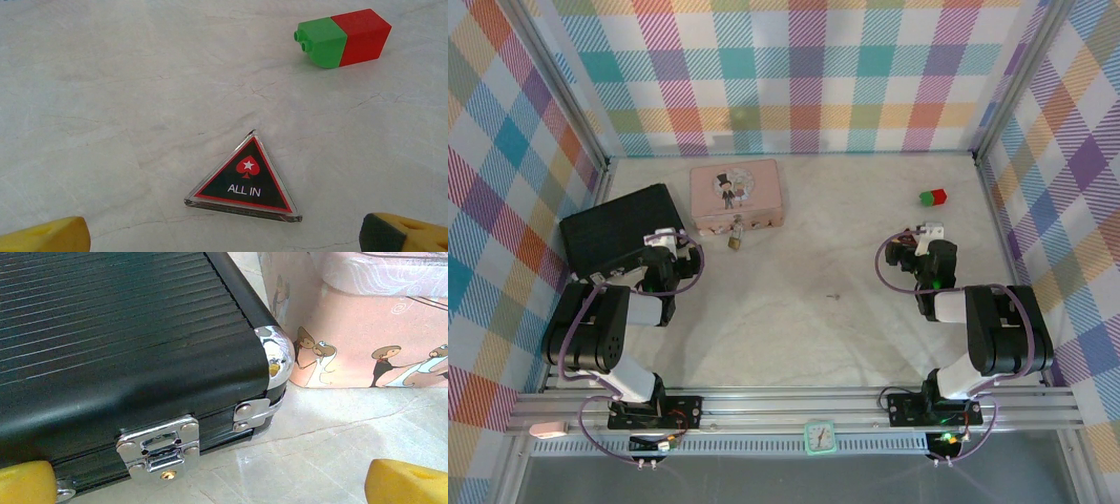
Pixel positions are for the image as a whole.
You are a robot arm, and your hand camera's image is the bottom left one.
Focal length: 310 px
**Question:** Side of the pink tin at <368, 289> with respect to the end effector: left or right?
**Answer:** I'd say right.

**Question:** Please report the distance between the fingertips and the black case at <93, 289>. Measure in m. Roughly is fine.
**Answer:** Distance is 0.08 meters.

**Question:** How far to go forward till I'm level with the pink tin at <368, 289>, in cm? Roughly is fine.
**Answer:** Approx. 5 centimeters.

